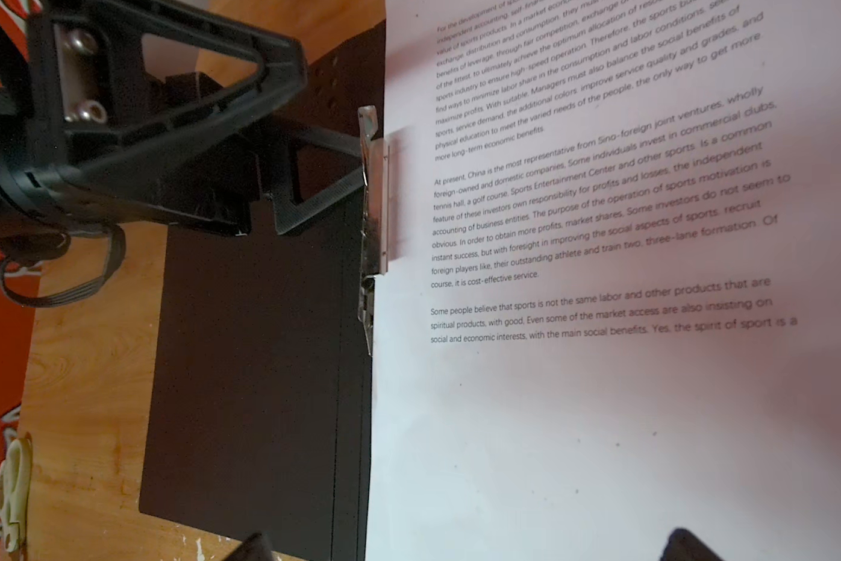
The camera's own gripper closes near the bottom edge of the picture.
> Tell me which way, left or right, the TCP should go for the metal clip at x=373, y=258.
left
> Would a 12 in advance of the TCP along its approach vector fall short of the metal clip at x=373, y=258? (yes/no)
No
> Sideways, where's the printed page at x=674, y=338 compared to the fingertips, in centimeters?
7.6 right
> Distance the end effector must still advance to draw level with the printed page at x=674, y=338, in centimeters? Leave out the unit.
6.7
